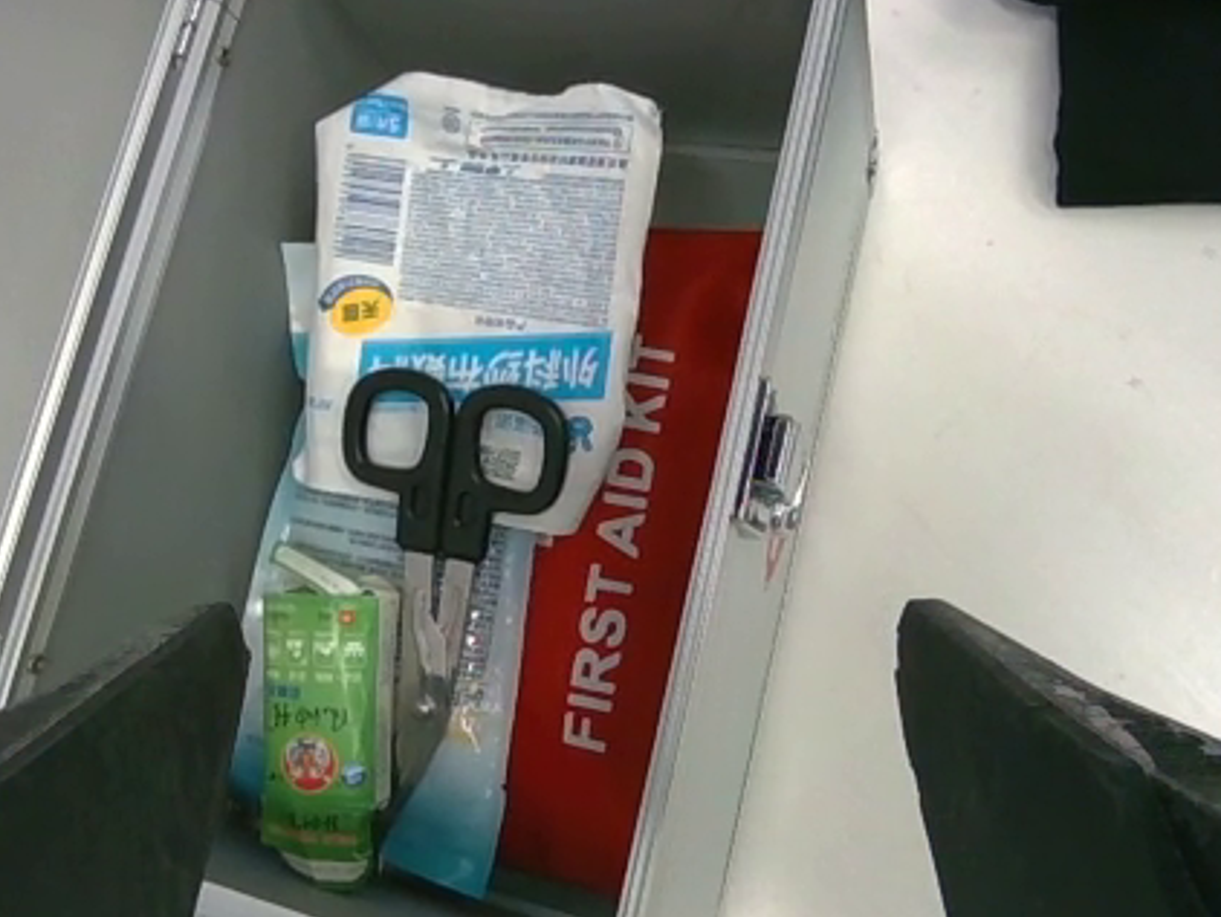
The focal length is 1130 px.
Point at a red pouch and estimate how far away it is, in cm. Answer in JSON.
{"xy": [611, 582], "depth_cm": 30.5}
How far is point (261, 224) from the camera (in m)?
0.313
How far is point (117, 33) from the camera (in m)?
0.305
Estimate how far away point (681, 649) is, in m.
0.213
